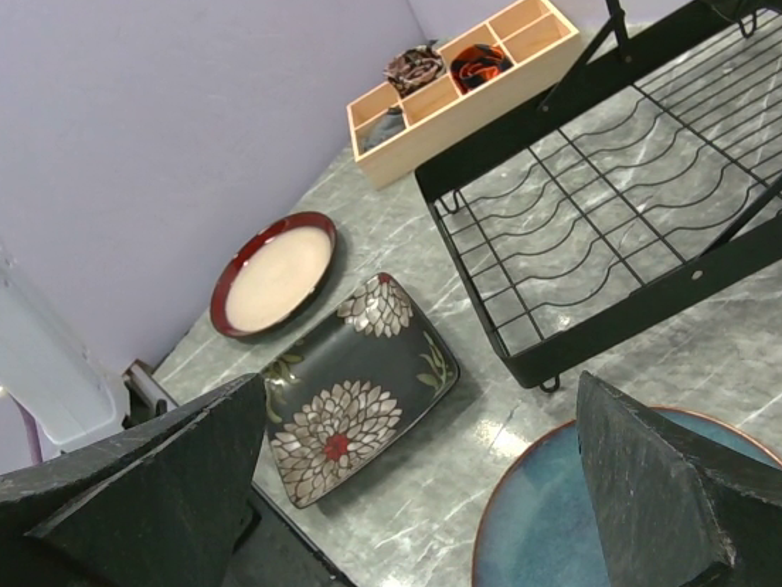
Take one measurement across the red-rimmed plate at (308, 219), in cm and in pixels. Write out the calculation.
Actual span: about 20.0 cm
Opposite edges: (219, 331), (330, 220)
Span in pixels = sqrt((330 - 219)^2 + (331 - 220)^2) = 157 px
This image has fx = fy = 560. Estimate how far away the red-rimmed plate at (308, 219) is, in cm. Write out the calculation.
Distance from the camera = focal length * actual span / span in pixels = 560 * 20.0 / 157 = 71.3 cm
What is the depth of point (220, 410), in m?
0.120
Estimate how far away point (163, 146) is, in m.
0.732
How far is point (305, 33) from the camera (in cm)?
81.9
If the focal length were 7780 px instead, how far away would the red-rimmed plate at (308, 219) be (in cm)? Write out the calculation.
Distance from the camera = focal length * actual span / span in pixels = 7780 * 20.0 / 157 = 991.1 cm
